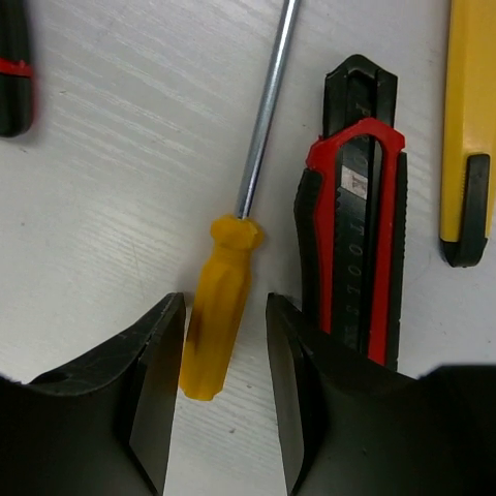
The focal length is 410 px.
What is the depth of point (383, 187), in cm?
12.0
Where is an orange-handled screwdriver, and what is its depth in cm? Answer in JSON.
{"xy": [223, 286], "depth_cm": 13.6}
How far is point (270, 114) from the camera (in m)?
0.125
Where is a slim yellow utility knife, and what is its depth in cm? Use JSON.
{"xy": [478, 21], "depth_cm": 10.7}
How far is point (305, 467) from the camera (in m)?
0.076
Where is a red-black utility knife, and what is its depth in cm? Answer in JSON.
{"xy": [349, 206], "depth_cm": 12.3}
